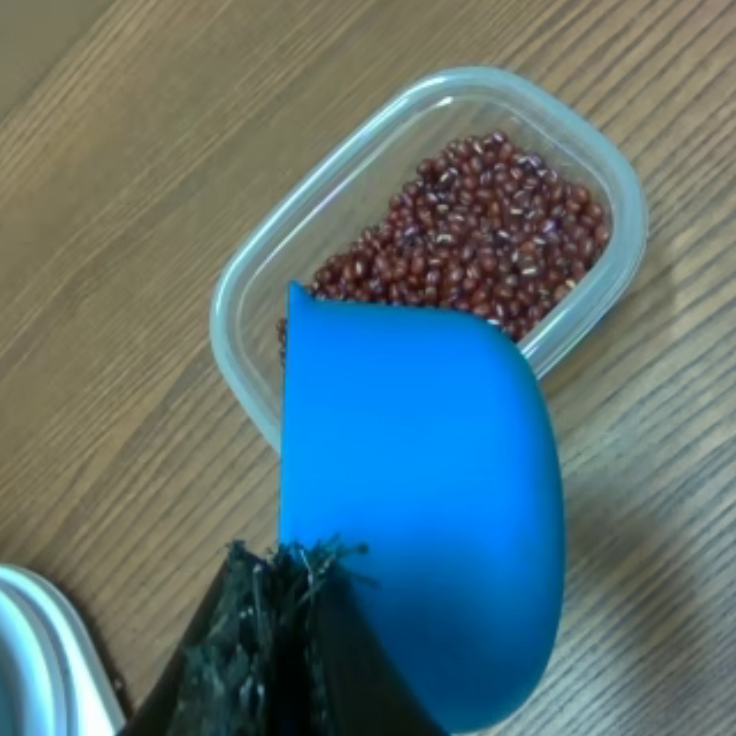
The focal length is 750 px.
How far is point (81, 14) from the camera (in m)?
0.499
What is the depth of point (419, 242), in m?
0.306
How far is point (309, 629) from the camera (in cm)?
7.4
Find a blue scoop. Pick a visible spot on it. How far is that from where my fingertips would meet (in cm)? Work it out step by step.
Where the fingertips would meet: pixel (300, 594), depth ≈ 9.5 cm
Blue scoop: pixel (417, 431), depth ≈ 11.4 cm
Forward = object depth - fingertip depth = 11.4 - 9.5 = 1.9 cm
Right of the fingertips ≈ 1.8 cm
Down from the fingertips ≈ -1.8 cm
Straight-line distance = √(forward² + right² + down²) = √(1.9² + 1.8² + (-1.8)²) = 3.2 cm
